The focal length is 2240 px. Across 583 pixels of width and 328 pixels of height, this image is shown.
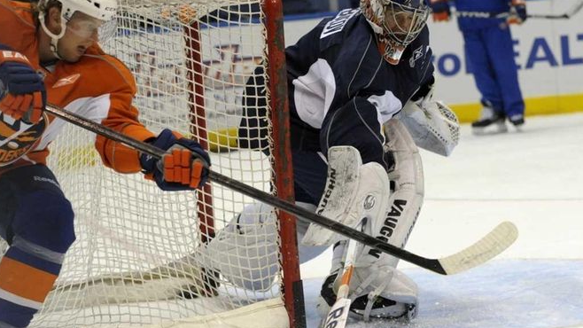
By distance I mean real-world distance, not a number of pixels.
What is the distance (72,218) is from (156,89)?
3.99 feet

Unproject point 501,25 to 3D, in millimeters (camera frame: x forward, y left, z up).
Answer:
(12784, -1194, 790)

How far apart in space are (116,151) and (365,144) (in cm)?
63

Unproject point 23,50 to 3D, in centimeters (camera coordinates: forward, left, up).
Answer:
(447, 53, 23)

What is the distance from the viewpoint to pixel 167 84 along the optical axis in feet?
18.2

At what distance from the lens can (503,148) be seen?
1177 cm

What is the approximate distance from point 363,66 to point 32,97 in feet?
4.21

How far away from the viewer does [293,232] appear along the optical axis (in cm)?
501

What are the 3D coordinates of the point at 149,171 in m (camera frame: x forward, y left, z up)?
(4.53, 0.29, -0.02)

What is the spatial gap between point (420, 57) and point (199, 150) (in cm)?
126

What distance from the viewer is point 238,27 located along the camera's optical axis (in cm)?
573

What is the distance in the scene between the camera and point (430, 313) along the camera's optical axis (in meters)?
5.47

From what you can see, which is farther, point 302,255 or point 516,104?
point 516,104

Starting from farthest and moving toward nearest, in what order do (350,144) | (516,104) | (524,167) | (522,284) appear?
(516,104)
(524,167)
(522,284)
(350,144)

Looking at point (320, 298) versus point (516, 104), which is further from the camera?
point (516, 104)

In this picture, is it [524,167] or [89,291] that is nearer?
[89,291]

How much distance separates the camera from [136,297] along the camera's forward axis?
19.0 feet

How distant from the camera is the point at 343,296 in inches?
178

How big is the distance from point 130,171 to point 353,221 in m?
0.57

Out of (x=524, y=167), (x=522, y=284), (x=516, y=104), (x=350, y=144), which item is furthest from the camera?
(x=516, y=104)

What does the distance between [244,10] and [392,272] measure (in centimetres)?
76

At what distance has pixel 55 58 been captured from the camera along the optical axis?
458 cm

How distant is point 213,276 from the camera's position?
18.9 feet
